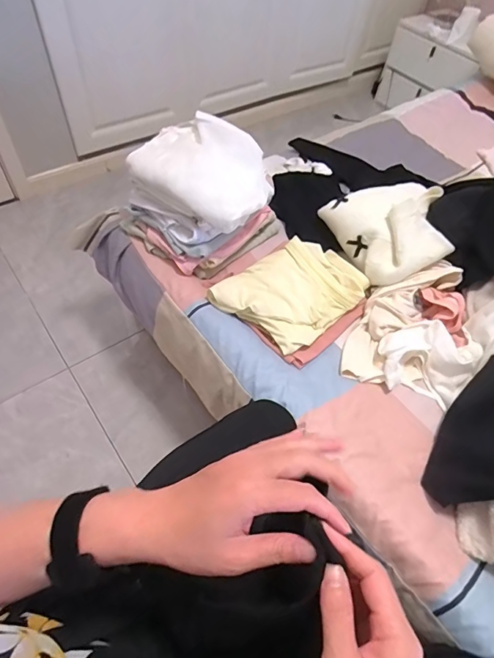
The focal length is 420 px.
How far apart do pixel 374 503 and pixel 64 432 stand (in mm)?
809

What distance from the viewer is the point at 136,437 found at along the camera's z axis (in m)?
1.10

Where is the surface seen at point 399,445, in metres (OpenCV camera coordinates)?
(0.261, 0.201, 0.721)

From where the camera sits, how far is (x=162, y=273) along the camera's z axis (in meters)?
0.88

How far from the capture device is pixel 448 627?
0.57 meters

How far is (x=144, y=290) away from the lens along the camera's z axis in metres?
0.91

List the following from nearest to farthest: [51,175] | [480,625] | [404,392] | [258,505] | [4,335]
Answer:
[258,505]
[480,625]
[404,392]
[4,335]
[51,175]

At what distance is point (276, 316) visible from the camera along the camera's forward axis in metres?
0.82

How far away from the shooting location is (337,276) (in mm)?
913

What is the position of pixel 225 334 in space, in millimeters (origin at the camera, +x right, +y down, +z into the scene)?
(-41, 10, 792)

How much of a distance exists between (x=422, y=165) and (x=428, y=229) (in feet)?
1.66

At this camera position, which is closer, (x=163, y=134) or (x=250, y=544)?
(x=250, y=544)

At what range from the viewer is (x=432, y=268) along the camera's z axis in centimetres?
87.2

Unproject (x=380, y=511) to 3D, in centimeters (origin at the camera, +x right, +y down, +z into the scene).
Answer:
(19.9, 27.3, 62.6)

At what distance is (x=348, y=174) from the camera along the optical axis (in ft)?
3.83

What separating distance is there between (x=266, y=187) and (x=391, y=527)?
0.67 meters

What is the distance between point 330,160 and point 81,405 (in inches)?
38.02

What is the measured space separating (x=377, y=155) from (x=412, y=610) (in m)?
1.16

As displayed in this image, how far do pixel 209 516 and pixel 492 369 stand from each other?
0.66m

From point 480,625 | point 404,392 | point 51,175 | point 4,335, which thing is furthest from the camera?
point 51,175

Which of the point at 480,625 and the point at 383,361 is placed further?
the point at 383,361

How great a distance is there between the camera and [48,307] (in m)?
1.32
